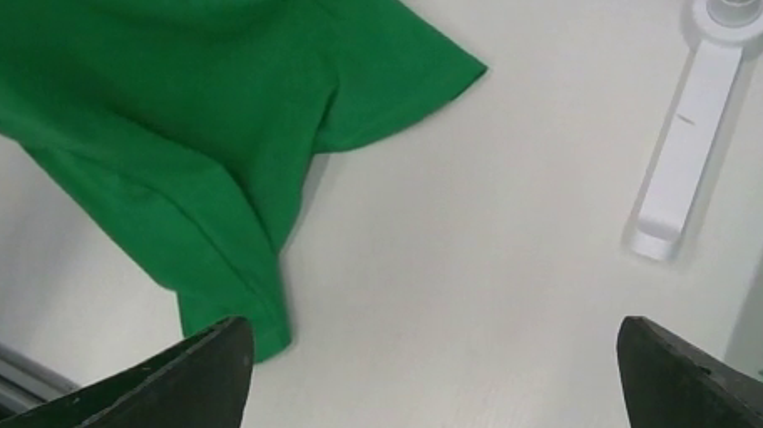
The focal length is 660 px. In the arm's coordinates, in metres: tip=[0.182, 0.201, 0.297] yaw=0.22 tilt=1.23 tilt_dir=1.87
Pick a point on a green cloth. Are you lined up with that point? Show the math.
Green cloth: pixel (124, 12)
Where the gripper would land if lowered vertically: (527, 425)
Gap right in the image ≈ -0.249 m
Gap up in the image ≈ 0.258 m
Image right, in the arm's axes = (cos(yaw), sin(yaw)) = (cos(0.22), sin(0.22)) = (0.976, 0.218)
Image up, in the arm's axes = (-sin(yaw), cos(yaw)) = (-0.218, 0.976)
Move = gap right × image right + gap up × image up = -0.249 × (0.976, 0.218) + 0.258 × (-0.218, 0.976) = (-0.299, 0.198) m
Goal = tip + move = (0.182, 0.201) + (-0.299, 0.198) = (-0.117, 0.399) m
Distance to move = √((-0.299)² + 0.198²) = 0.359 m
Lined up (within 0.02 m)? 0.359 ≥ 0.02, so no
